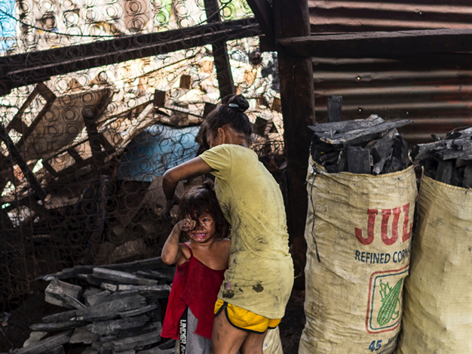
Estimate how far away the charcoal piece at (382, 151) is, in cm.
369.3
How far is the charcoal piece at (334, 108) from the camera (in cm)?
428.1
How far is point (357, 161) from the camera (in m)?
3.688
